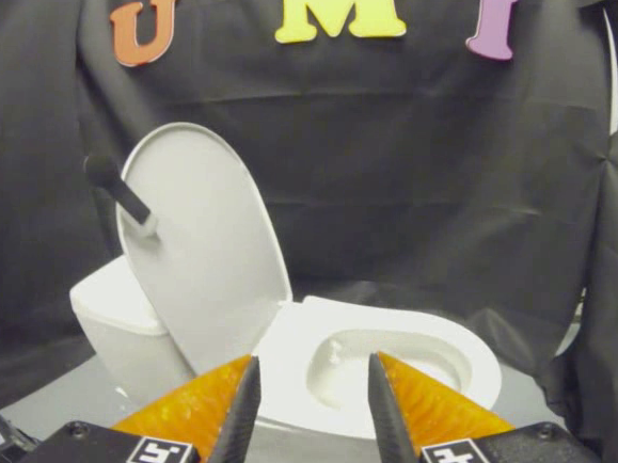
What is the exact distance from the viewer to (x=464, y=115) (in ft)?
2.891

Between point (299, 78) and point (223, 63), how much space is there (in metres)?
0.270

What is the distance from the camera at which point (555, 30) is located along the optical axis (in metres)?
0.586

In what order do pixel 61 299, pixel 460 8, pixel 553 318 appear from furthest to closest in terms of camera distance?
pixel 61 299 → pixel 553 318 → pixel 460 8

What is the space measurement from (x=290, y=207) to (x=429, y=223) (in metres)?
0.474

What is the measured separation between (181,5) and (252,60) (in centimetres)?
39.2

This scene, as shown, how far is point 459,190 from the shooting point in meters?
1.005

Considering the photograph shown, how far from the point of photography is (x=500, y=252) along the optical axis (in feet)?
3.311

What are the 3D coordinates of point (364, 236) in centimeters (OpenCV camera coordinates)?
(19.0, 1.9, 117.3)

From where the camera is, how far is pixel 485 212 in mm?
996

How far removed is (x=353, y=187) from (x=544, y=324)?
863 millimetres

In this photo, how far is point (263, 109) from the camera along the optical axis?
1.022 meters

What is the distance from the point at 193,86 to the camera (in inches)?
40.61

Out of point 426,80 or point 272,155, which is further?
point 272,155

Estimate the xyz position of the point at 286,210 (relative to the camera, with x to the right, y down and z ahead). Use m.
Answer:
(-0.078, -0.082, 1.191)

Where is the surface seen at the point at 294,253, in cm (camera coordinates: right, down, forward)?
(-5.6, 9.3, 127.7)

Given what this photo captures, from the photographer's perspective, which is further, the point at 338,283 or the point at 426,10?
the point at 338,283

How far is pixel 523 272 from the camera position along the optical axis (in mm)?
958

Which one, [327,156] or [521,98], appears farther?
[327,156]

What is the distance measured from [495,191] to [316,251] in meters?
0.665

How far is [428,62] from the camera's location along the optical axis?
2.698 feet

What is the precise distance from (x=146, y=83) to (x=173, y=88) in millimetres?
125

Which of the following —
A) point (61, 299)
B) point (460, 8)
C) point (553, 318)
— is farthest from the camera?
point (61, 299)
